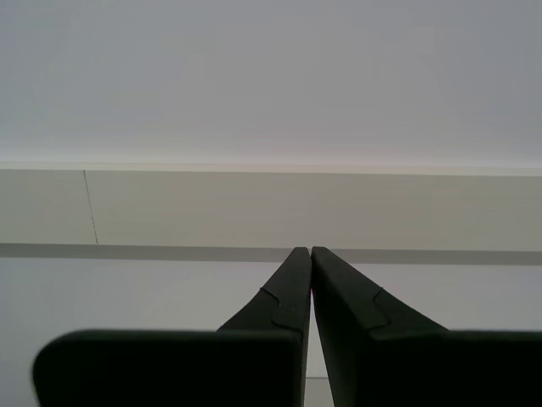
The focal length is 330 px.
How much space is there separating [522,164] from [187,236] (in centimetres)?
50.9

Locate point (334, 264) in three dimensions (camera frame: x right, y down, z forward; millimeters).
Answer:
(16, 16, 88)

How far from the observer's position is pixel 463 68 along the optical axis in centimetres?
43.7

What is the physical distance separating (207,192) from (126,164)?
124mm

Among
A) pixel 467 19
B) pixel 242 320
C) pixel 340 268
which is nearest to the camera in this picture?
pixel 242 320

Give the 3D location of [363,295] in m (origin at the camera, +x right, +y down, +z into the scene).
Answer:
(0.019, 0.019, 0.069)

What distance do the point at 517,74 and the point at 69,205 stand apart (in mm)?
654

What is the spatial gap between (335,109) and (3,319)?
63.8 centimetres

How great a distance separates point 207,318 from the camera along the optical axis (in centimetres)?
55.9

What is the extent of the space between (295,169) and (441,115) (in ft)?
0.709

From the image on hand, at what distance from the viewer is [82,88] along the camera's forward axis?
444mm

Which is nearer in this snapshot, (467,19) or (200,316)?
(467,19)

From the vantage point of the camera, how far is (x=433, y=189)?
0.476 metres

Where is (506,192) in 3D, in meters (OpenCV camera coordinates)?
(0.340, -0.017, 0.475)

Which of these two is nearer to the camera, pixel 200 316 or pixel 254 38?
pixel 254 38

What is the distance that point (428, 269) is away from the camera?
52.6cm

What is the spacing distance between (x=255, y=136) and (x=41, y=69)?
0.298 m

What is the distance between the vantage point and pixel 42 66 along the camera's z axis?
435 millimetres

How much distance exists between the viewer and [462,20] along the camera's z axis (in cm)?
41.7

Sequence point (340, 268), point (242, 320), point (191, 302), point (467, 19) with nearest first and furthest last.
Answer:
point (242, 320) < point (340, 268) < point (467, 19) < point (191, 302)

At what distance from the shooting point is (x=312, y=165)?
481 millimetres

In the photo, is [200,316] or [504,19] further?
[200,316]

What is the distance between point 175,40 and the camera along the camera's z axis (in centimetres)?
42.4
